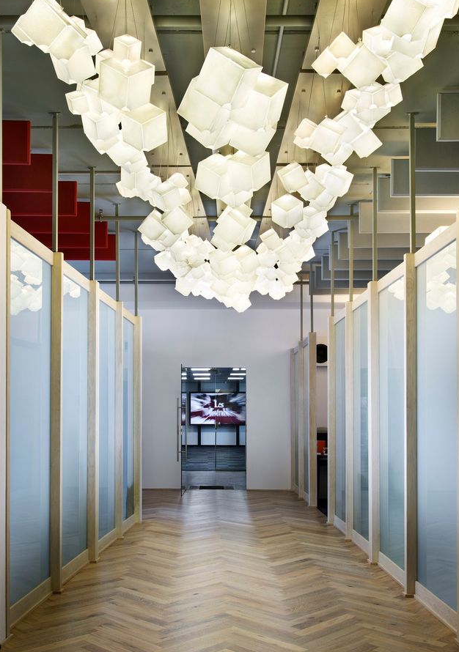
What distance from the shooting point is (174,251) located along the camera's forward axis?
628 centimetres

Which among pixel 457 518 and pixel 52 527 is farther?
pixel 52 527

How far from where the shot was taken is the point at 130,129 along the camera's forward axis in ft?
10.9

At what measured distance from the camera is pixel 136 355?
37.0 ft

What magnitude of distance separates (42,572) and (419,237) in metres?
6.78

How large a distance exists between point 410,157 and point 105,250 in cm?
614

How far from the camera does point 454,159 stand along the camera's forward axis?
7.16 metres

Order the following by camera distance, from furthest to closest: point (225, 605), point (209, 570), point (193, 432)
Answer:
1. point (193, 432)
2. point (209, 570)
3. point (225, 605)

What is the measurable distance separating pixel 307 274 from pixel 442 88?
921cm

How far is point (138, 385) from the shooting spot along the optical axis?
1131cm

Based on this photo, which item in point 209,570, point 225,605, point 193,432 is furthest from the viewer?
point 193,432

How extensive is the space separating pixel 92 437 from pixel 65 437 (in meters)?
1.04

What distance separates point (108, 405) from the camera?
9.26 metres

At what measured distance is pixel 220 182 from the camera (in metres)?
3.62

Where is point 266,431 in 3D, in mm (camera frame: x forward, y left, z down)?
(16115, -747, 2139)

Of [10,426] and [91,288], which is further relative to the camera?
[91,288]

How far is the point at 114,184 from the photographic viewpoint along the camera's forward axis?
947 centimetres

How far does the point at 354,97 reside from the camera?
3.57 meters

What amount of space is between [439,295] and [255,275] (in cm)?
216

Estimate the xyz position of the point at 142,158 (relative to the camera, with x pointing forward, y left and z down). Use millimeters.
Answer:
(3825, 419, -808)

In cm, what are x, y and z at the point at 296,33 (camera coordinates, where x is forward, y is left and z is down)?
(539, -46, -199)

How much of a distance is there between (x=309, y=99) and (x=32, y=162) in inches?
123
